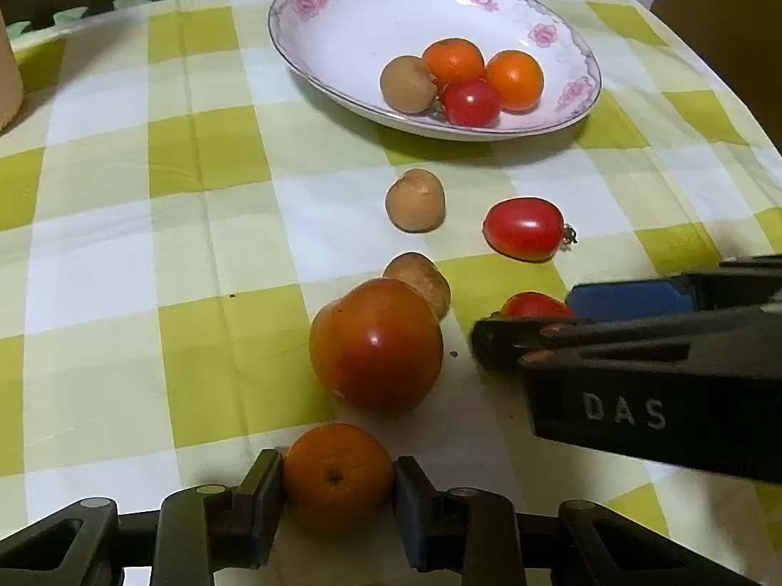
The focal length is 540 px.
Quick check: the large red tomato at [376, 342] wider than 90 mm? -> no
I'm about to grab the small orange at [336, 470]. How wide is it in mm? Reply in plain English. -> Maybe 32 mm.
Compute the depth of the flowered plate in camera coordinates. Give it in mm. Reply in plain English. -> Around 272 mm.
